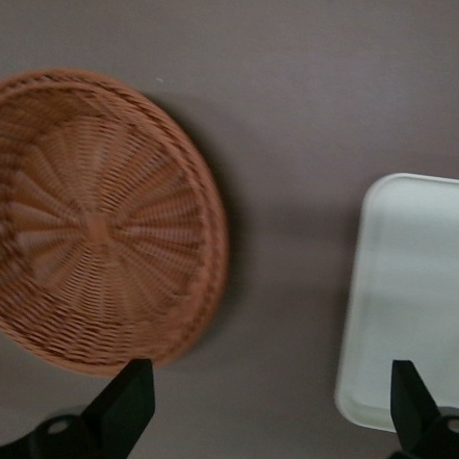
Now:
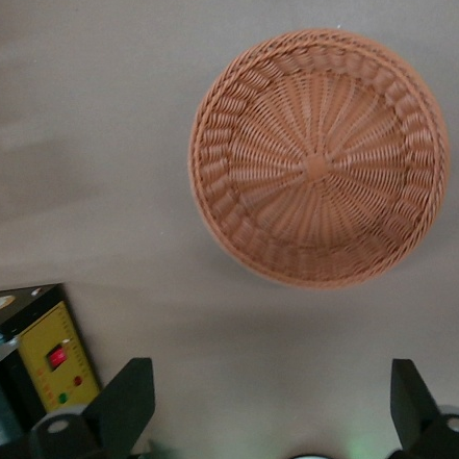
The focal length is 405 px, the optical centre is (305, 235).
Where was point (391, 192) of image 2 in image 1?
[180, 283]
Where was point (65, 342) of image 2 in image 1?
out of view
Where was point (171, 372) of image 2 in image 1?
out of view
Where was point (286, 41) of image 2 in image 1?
[61, 77]
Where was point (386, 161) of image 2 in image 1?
[178, 247]
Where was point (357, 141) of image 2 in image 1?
[151, 213]
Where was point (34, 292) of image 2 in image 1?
out of view
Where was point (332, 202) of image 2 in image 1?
[113, 272]
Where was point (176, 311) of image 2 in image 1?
out of view
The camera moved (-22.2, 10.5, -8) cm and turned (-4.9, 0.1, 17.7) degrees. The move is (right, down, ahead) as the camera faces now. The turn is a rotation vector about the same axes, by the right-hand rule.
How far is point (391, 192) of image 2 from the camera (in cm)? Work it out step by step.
Same point in image 1: (180, 283)
Lens distortion: small
With the camera's turn undone = (180, 283) rotated by (4.9, -0.1, -17.7) degrees = (196, 284)
Parallax in x = 196 - 391 = -195 px
Pixels from centre = 196 - 305 = -109 px
Depth = (focal length * move right - pixels from centre * move ahead) / parallax = (405 * (-22.2) - (-109) * (-8)) / (-195) = (-8991 - 872) / (-195) = -9863 / (-195) = 50.6 cm
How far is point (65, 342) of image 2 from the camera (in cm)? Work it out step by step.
Same point in image 1: out of view, so can't triangulate
Depth: about 56.8 cm
